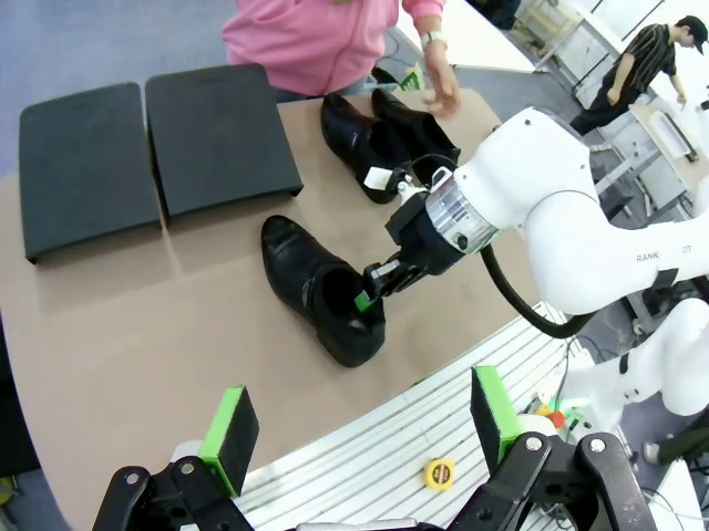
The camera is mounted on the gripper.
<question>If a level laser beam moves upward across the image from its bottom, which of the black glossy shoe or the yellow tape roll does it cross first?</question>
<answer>the yellow tape roll</answer>
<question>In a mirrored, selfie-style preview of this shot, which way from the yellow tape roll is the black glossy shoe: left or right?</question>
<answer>right</answer>
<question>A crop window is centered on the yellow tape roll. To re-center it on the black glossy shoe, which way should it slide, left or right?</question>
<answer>left</answer>
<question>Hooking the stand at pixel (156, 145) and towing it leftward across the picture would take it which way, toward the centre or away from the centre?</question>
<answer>away from the centre</answer>
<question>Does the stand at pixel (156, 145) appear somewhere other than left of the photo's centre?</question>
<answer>no</answer>
